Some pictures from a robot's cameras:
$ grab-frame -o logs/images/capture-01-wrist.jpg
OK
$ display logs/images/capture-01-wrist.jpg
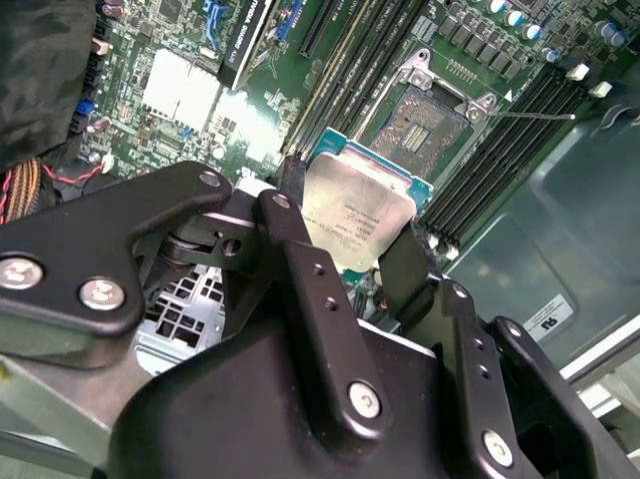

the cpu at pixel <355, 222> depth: 152 mm
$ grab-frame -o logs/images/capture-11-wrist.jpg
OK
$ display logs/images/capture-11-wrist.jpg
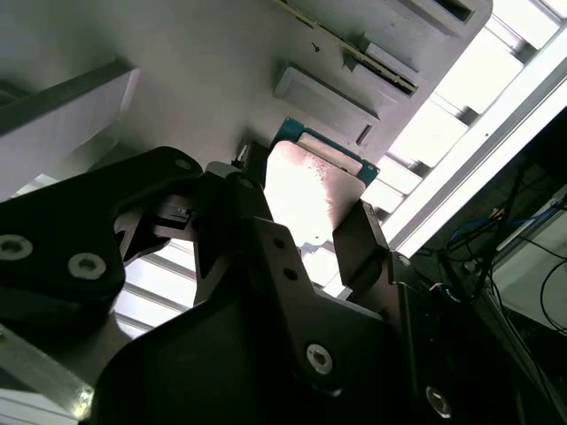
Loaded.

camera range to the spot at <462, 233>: 1177 mm
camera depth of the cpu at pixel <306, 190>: 150 mm
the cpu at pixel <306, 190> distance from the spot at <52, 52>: 154 mm
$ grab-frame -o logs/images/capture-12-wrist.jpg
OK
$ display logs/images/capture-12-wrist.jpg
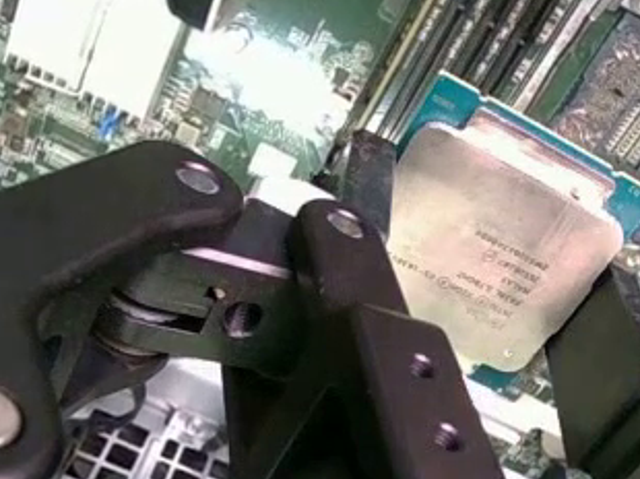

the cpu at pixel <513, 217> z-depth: 144 mm
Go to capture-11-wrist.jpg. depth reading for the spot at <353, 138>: 192 mm
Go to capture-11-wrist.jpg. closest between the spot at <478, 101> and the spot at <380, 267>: the spot at <380, 267>
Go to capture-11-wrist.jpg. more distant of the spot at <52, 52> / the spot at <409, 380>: the spot at <52, 52>
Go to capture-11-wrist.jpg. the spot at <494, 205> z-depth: 1183 mm
